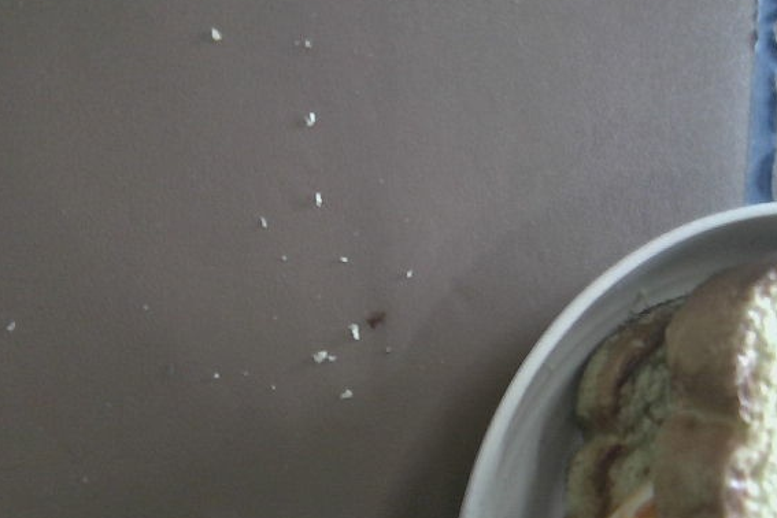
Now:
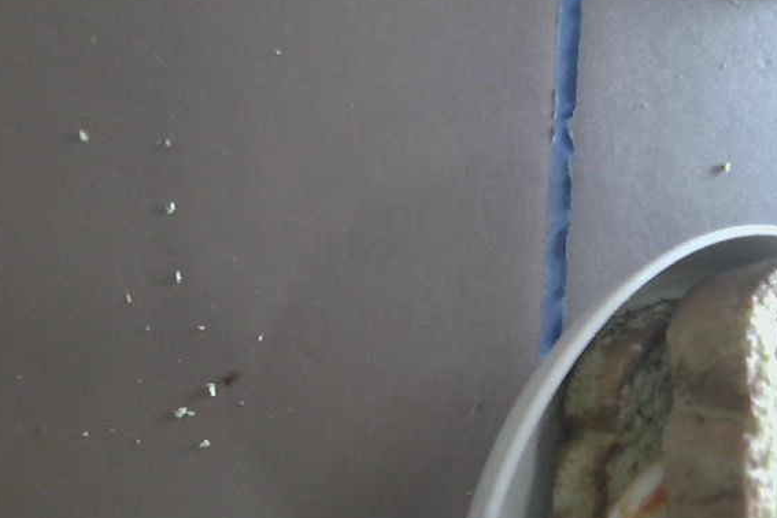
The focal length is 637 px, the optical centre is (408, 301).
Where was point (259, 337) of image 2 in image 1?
[408, 273]
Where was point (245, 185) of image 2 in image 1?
[394, 95]
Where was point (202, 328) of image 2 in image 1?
[344, 260]
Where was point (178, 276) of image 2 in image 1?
[319, 198]
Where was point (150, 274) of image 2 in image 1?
[287, 195]
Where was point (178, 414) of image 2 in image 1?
[318, 358]
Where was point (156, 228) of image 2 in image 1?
[294, 142]
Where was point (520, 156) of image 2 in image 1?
[715, 66]
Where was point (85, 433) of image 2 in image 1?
[216, 375]
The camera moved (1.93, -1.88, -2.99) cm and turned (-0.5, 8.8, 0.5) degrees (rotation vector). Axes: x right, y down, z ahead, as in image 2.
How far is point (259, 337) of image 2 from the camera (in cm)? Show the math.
Match in image 1: (408, 273)
Lens distortion: small
Without the rotation = (408, 273) rotated by (0.5, -8.8, -0.5) degrees = (309, 267)
Shift in y = 267 - 337 = -70 px
Pixels from centre = 267 - 301 = -34 px
Depth = (focal length * move down - pixels from centre * move ahead) / shift = (637 * (-1.88) - (-34) * (-2.99)) / (-70) = (-1197.56 - 101.66) / (-70) = -1299.22 / (-70) = 18.6 cm
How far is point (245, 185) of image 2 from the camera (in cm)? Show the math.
Match in image 1: (394, 95)
Lens distortion: small
Without the rotation = (394, 95) rotated by (0.5, -8.8, -0.5) degrees = (293, 86)
Shift in y = 86 - 185 = -99 px
Pixels from centre = 86 - 301 = -215 px
Depth = (focal length * move down - pixels from centre * move ahead) / shift = (637 * (-1.88) - (-215) * (-2.99)) / (-99) = (-1197.56 - 642.85) / (-99) = -1840.41 / (-99) = 18.6 cm
